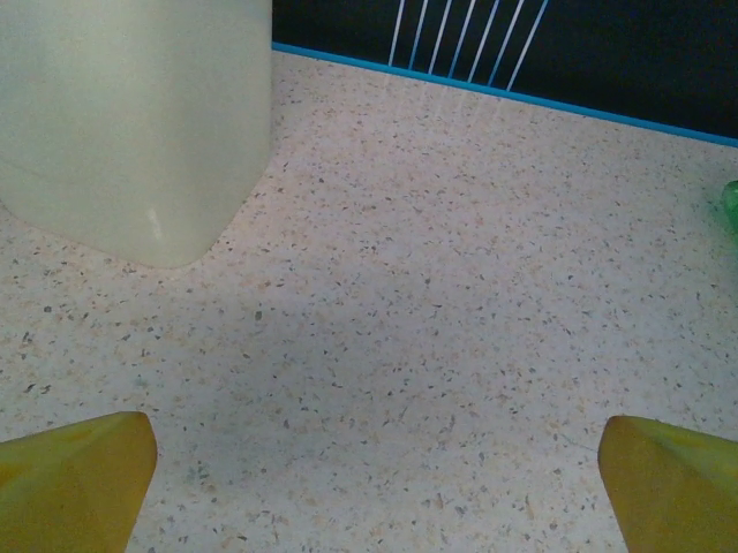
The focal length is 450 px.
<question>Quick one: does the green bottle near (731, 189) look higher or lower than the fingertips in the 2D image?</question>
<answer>The green bottle near (731, 189) is higher in the 2D image.</answer>
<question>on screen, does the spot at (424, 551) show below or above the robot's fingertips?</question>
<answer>The spot at (424, 551) appears below the robot's fingertips in the 2D image.</answer>
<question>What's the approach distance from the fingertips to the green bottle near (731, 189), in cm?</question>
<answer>Looks like 24.3 cm.</answer>
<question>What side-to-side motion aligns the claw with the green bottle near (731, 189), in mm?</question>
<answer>Maybe 249 mm to the right.</answer>
